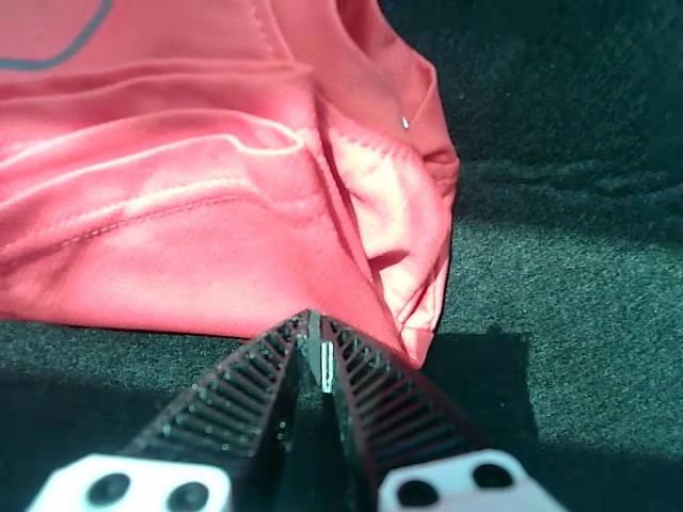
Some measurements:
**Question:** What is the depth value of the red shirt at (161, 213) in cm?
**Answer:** approximately 14.5 cm

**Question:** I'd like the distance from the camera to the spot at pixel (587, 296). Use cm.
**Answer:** approximately 17.1 cm

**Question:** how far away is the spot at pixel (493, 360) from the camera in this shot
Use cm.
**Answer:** approximately 17.7 cm

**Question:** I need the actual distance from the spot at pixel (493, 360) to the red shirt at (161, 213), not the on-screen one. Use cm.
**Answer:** approximately 12.4 cm

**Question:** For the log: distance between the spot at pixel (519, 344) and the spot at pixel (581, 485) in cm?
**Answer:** approximately 6.9 cm

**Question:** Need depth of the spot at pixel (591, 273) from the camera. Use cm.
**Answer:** approximately 16.9 cm

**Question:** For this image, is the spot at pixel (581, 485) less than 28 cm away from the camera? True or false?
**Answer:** true

